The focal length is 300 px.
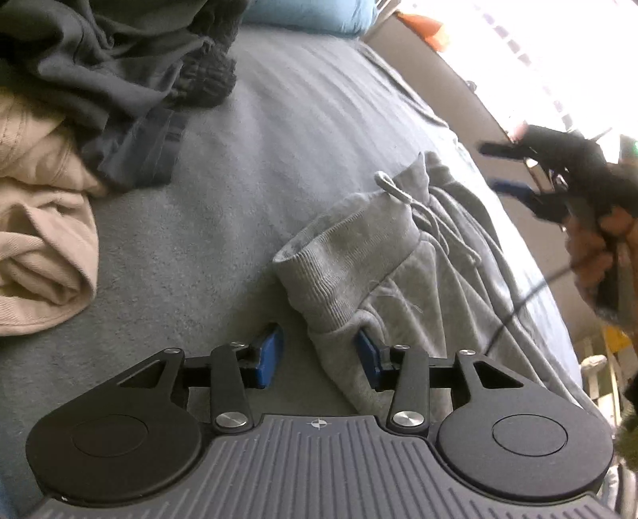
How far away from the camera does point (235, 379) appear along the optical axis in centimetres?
8.2

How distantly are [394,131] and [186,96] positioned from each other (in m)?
0.317

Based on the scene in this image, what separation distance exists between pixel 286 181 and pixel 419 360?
158mm

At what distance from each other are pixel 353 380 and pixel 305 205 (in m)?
0.123

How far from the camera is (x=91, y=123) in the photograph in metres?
0.092

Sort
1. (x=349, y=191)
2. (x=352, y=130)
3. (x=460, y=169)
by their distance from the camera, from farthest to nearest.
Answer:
(x=460, y=169)
(x=352, y=130)
(x=349, y=191)

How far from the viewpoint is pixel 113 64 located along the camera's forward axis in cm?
10.4

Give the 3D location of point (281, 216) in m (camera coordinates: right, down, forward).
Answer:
(-0.025, -0.030, 0.191)

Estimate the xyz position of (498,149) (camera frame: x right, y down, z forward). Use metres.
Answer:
(0.174, -0.112, 0.242)

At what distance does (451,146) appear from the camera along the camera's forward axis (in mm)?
616

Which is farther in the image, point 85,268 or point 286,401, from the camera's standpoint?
point 286,401

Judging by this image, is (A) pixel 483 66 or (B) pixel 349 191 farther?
(A) pixel 483 66

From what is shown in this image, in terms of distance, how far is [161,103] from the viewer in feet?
0.495

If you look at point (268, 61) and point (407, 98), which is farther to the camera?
point (407, 98)

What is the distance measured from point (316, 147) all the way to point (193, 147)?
0.117m

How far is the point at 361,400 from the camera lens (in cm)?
14.6

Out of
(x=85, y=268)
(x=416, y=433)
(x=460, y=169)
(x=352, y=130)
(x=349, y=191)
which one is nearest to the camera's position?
(x=416, y=433)

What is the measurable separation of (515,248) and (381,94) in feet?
1.541

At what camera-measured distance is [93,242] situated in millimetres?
110

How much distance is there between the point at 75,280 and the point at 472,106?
1.528 m

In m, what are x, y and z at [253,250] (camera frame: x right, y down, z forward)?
(-0.038, -0.007, 0.167)

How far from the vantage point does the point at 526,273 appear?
59.8 cm

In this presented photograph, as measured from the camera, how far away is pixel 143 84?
12.4cm
